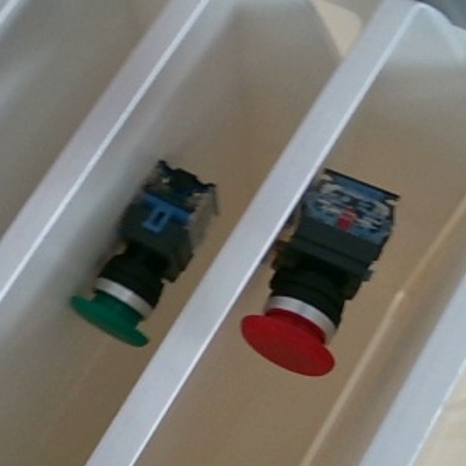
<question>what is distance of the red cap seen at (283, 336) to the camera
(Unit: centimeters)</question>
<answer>Estimated at 25.0 cm.</answer>
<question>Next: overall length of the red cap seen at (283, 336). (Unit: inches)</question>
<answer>1.5 in, roughly.</answer>
